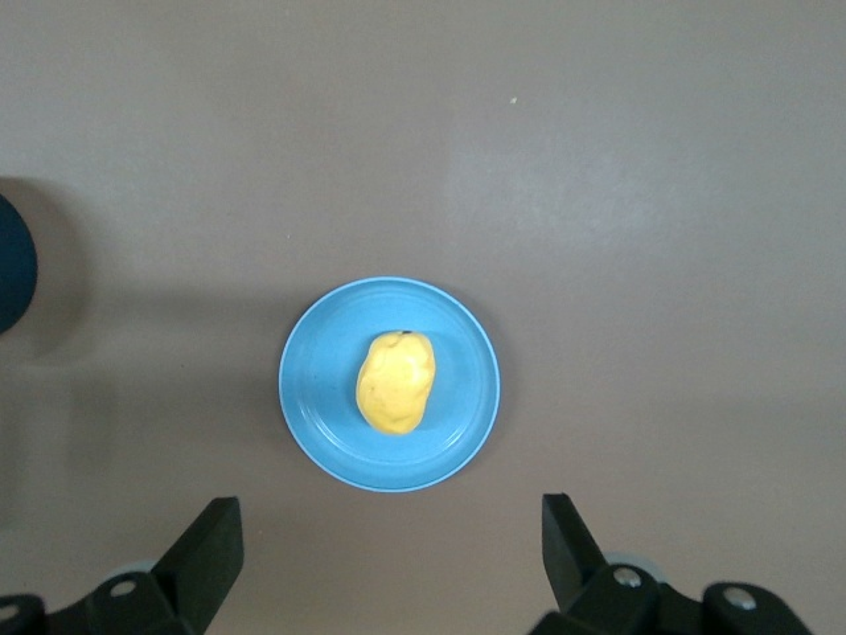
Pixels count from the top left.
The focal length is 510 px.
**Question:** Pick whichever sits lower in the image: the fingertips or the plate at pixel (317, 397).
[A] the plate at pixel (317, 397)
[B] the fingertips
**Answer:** B

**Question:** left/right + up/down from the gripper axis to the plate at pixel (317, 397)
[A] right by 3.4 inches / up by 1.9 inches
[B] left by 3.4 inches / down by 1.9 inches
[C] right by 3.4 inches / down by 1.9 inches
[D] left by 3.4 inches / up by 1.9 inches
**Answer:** B

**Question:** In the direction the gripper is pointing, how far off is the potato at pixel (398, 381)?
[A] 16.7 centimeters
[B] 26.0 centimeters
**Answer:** B

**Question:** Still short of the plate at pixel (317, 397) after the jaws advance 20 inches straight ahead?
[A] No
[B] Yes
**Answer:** A

